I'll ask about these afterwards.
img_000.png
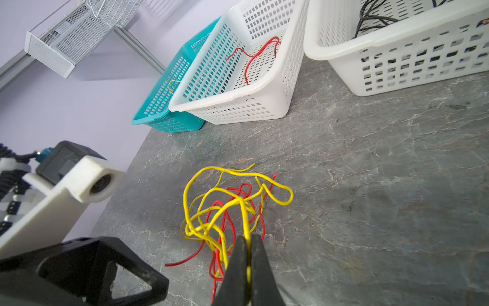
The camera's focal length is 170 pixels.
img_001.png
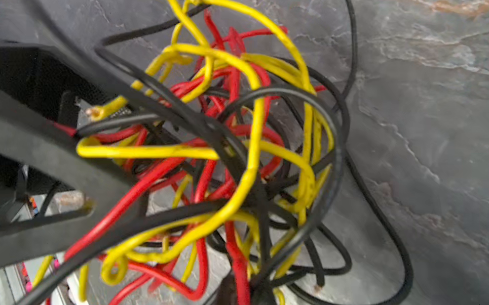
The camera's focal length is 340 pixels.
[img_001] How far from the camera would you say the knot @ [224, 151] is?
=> 9.6 cm.
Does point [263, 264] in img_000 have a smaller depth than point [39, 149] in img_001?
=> Yes.
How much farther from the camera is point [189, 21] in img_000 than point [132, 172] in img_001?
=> 49.6 cm.
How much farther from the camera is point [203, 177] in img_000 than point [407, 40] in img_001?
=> 18.8 cm.
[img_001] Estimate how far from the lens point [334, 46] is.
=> 18.5 cm.
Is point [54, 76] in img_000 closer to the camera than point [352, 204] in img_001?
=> No.
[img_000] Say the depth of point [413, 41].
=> 14.4 cm.
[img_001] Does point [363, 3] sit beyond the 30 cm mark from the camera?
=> No.
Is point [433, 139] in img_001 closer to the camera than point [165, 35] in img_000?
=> Yes.
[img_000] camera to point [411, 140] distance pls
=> 18.1 cm.
